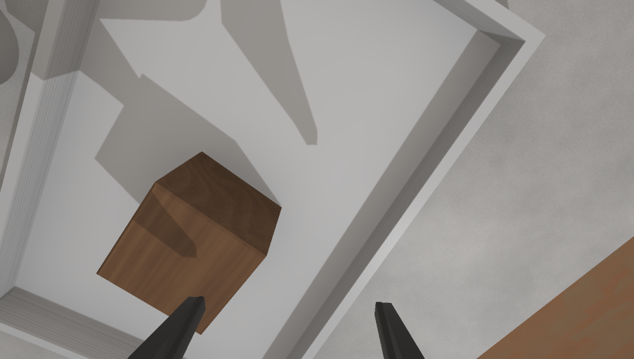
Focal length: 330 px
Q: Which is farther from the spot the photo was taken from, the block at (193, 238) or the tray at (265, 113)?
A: the tray
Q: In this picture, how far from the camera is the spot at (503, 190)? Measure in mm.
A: 195 millimeters
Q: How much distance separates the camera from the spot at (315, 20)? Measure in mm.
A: 166 millimeters
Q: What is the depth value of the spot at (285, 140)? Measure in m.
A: 0.186 meters
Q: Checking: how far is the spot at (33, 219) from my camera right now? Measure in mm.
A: 204 millimeters
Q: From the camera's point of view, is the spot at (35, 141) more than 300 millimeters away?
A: nope
